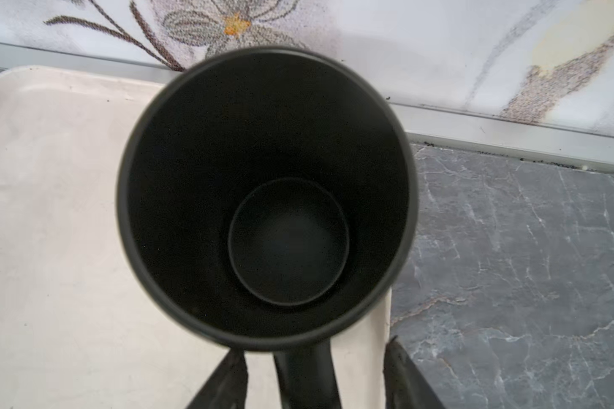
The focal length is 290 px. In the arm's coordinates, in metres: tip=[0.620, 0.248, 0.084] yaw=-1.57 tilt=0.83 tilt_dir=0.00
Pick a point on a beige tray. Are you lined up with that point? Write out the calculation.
Beige tray: at (47, 367)
Going straight down, the gripper lands at: (311, 345)
Offset right in the picture ≈ -0.135 m
Offset up in the picture ≈ -0.007 m
Picture right, in the arm's axes = (cos(yaw), sin(yaw)) = (cos(-1.57), sin(-1.57)) = (0.001, -1.000)
Picture up, in the arm's axes = (-sin(yaw), cos(yaw)) = (1.000, 0.001)
Move = offset right × picture right + offset up × picture up = -0.135 × (0.001, -1.000) + (-0.007) × (1.000, 0.001) = (-0.007, 0.135) m
Goal = tip + move = (0.620, 0.248) + (-0.007, 0.135) = (0.613, 0.383) m
Length of the move = √((-0.007)² + 0.135²) = 0.135 m
Lined up (within 0.02 m)? 0.135 ≥ 0.02, so no
